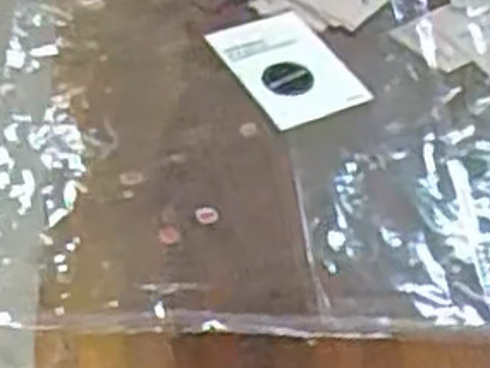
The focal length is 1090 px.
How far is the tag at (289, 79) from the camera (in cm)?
64.3
